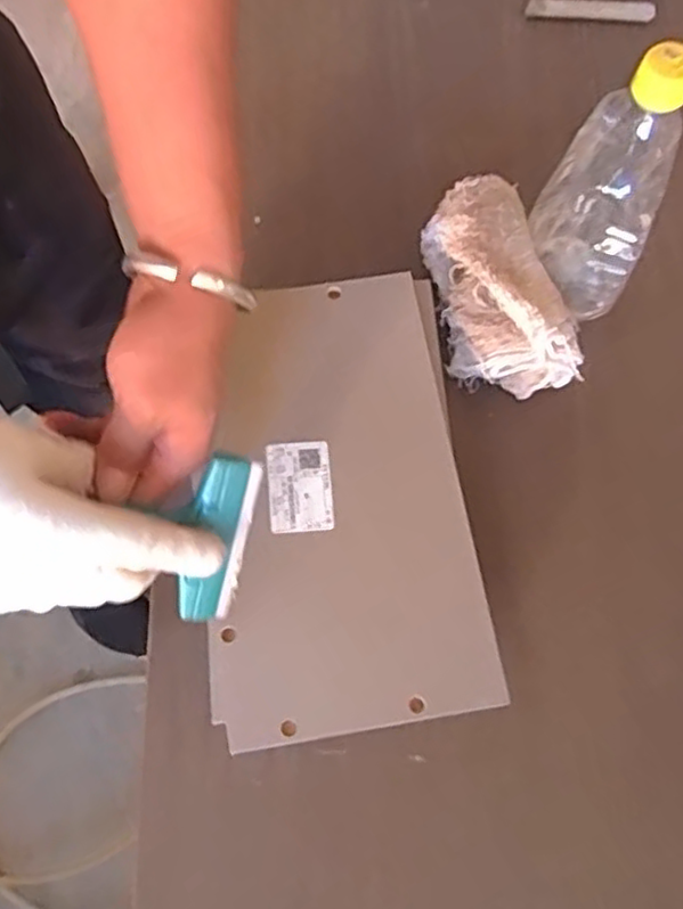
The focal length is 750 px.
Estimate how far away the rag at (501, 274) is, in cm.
53.8
